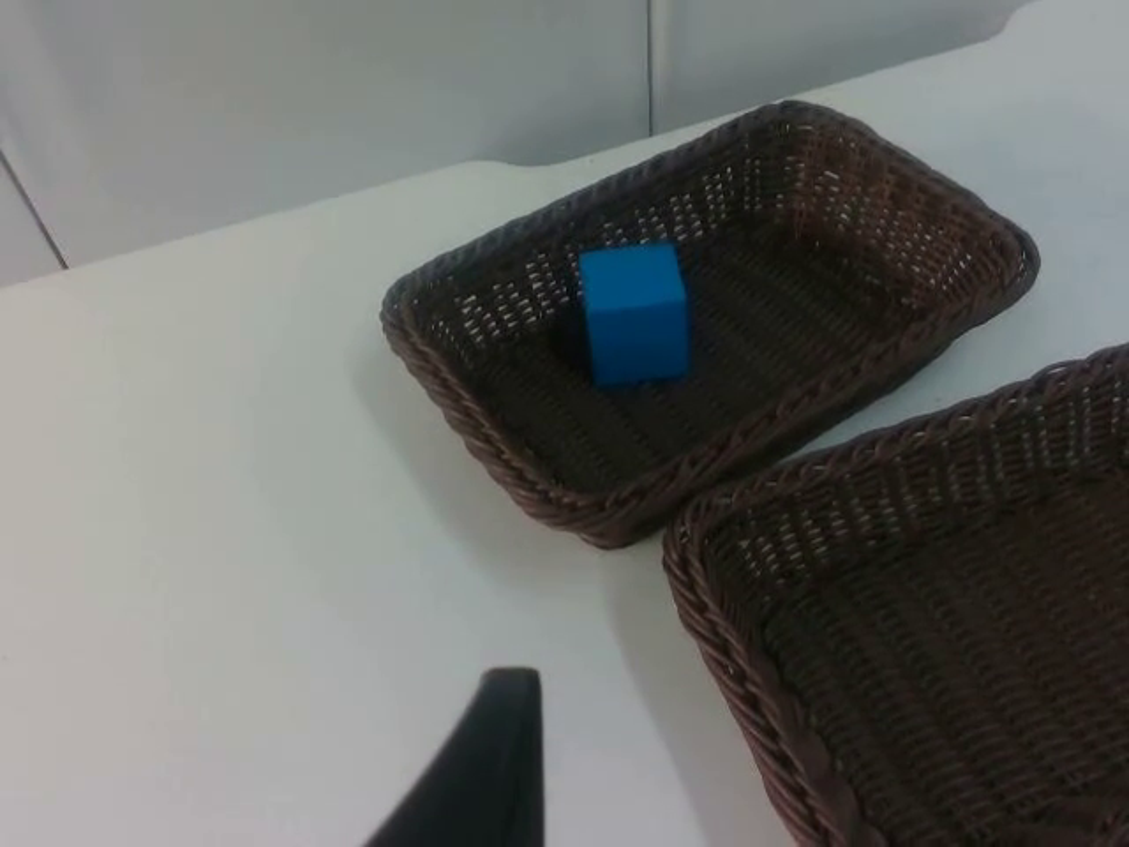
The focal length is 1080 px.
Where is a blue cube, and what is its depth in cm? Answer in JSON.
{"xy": [634, 313], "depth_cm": 52.2}
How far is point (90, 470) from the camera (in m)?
0.572
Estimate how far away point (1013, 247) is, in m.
0.528
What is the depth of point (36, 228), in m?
0.649
